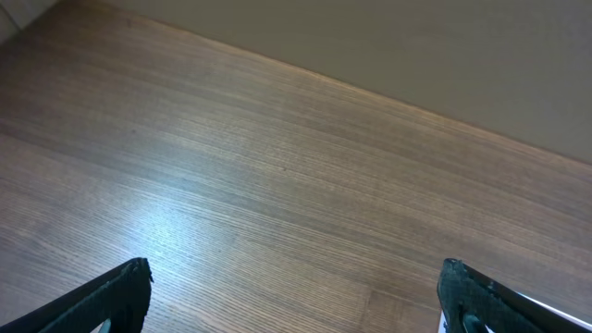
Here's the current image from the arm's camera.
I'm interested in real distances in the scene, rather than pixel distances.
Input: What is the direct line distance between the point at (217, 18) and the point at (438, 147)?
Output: 0.389 metres
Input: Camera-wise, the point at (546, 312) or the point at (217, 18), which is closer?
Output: the point at (546, 312)
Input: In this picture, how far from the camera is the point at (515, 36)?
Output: 0.332 metres
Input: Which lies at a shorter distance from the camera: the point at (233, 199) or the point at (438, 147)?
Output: the point at (233, 199)
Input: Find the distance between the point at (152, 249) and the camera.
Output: 0.340 metres
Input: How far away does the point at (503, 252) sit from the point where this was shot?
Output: 0.365 metres
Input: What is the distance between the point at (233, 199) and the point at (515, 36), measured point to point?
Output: 0.376 metres
